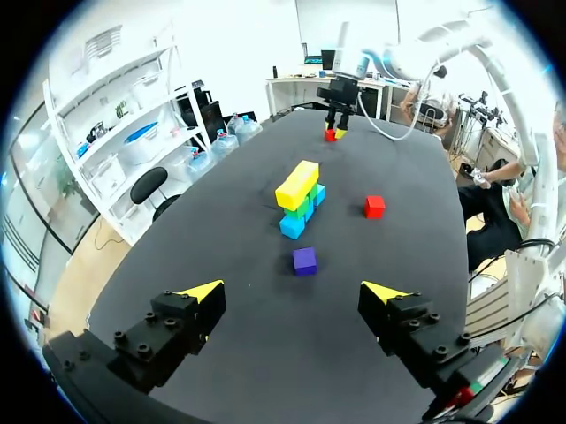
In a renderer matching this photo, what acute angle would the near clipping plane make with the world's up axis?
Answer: 46°
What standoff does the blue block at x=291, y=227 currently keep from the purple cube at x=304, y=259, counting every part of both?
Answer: 3.9 cm
